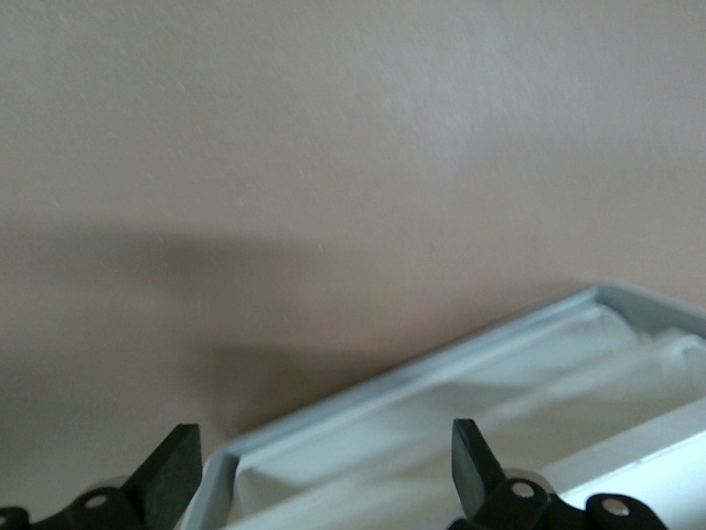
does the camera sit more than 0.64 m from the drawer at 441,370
No
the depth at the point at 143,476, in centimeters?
11.6 cm
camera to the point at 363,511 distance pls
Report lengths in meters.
0.194 m
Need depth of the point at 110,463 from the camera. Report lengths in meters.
0.285 m
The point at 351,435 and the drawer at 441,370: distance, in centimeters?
6.8 cm
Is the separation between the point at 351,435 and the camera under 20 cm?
No
